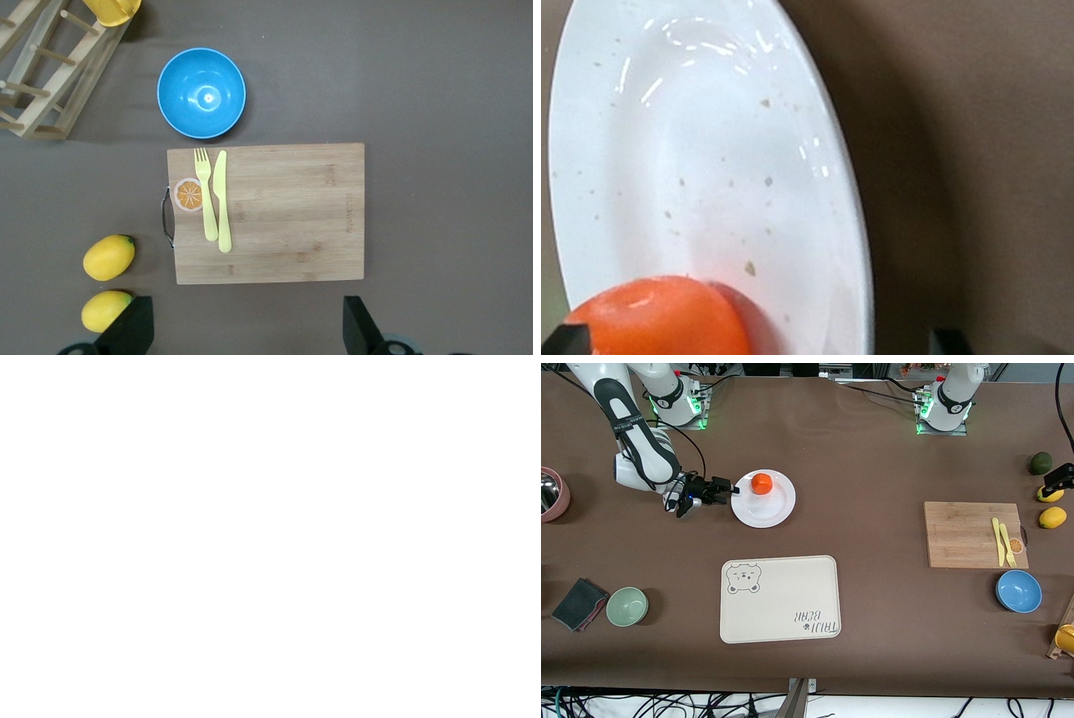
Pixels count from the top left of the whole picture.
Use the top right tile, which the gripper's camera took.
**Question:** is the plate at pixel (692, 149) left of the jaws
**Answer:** Yes.

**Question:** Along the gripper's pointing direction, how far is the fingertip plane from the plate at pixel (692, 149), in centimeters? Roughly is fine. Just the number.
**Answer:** 10

